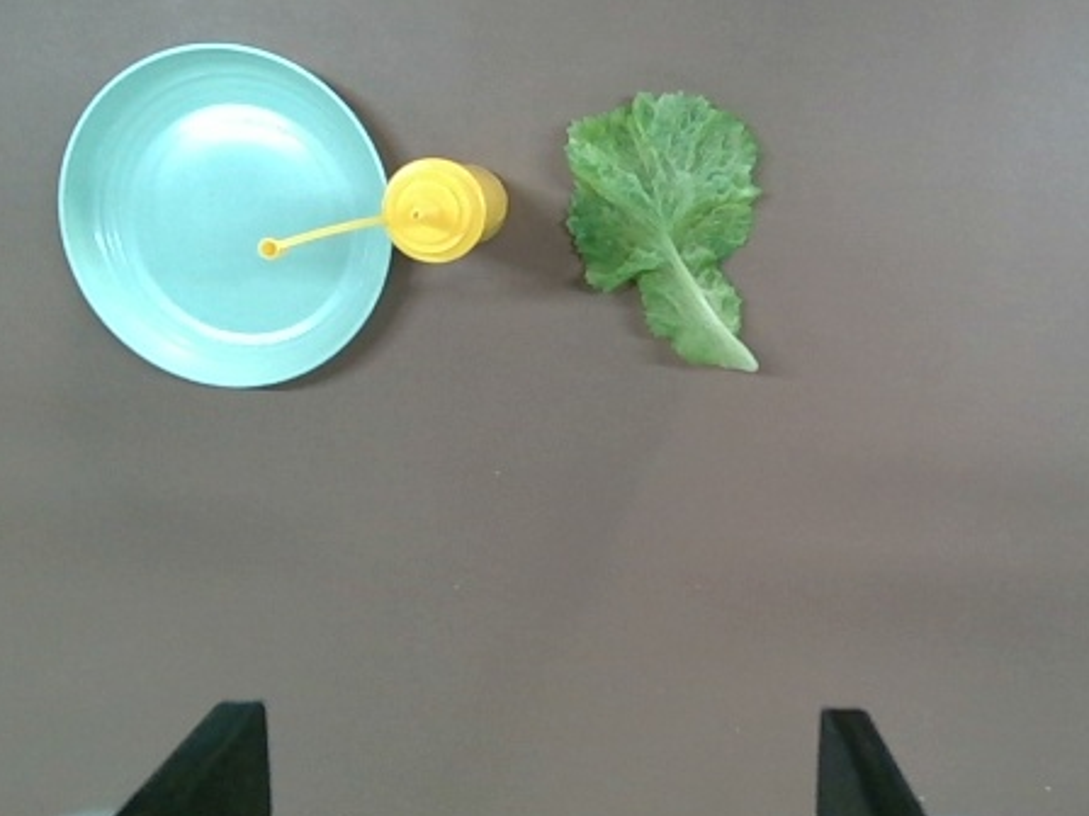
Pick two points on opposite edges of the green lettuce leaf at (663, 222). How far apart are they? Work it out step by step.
Actual span ≈ 14.0 cm
Edges: (663, 95), (663, 336)
Span in the image = 336 − 95 = 241 px
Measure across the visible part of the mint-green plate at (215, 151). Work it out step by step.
Actual span ≈ 20.1 cm
Edges: (211, 43), (236, 387)
Span in the image = √((236 − 211)² + (387 − 43)²) = 345 px
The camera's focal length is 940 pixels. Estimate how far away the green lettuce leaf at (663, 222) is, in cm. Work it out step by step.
Depth = focal length × actual span / span in the image = 940 × 14.0 / 241 = 54.6 cm
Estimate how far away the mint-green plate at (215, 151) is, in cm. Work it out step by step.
Depth = focal length × actual span / span in the image = 940 × 20.1 / 345 = 54.8 cm
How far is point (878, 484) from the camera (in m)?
0.594
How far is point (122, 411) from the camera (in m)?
0.598
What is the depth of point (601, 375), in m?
0.586
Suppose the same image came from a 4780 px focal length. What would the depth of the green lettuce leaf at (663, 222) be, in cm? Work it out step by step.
Depth = focal length × actual span / span in the image = 4780 × 14.0 / 241 = 277.7 cm
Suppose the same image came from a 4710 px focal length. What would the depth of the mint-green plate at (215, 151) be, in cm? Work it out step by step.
Depth = focal length × actual span / span in the image = 4710 × 20.1 / 345 = 274.4 cm
